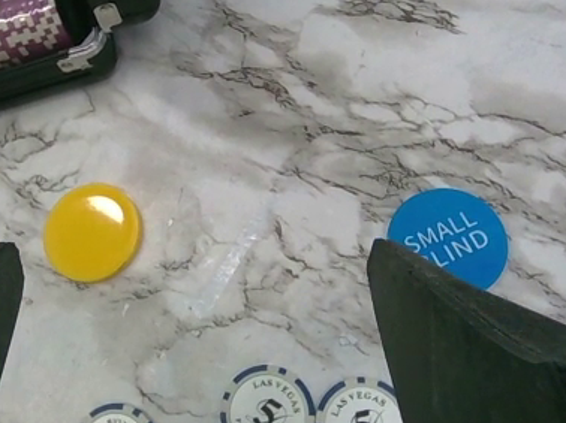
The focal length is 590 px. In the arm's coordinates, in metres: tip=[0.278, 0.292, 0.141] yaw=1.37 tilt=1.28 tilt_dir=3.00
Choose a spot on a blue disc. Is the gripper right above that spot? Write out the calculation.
Blue disc: at (451, 227)
Going straight down, the gripper lands at: (258, 331)
Gap right in the image ≈ 0.088 m
Gap up in the image ≈ 0.040 m
Image right, in the arm's axes = (cos(yaw), sin(yaw)) = (cos(1.37), sin(1.37)) = (0.199, 0.980)
Image up, in the arm's axes = (-sin(yaw), cos(yaw)) = (-0.980, 0.199)
Move = gap right * image right + gap up * image up = 0.088 * (0.199, 0.980) + 0.040 * (-0.980, 0.199) = (-0.022, 0.094) m
New position = tip + move = (0.278, 0.292) + (-0.022, 0.094) = (0.256, 0.386) m
Distance to move = sqrt((-0.022)^2 + 0.094^2) = 0.097 m
Lined up (within 0.02 m)? 0.097 >= 0.02, so no
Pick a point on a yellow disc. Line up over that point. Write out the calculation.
Yellow disc: at (92, 229)
Going straight down, the gripper lands at: (258, 331)
Gap right in the image ≈ -0.080 m
Gap up in the image ≈ 0.051 m
Image right, in the arm's axes = (cos(yaw), sin(yaw)) = (cos(1.37), sin(1.37)) = (0.199, 0.980)
Image up, in the arm's axes = (-sin(yaw), cos(yaw)) = (-0.980, 0.199)
Move = gap right * image right + gap up * image up = -0.080 * (0.199, 0.980) + 0.051 * (-0.980, 0.199) = (-0.066, -0.068) m
New position = tip + move = (0.278, 0.292) + (-0.066, -0.068) = (0.212, 0.224) m
Distance to move = sqrt((-0.066)^2 + (-0.068)^2) = 0.095 m
Lined up before moving (within 0.02 m)? 0.095 >= 0.02, so no
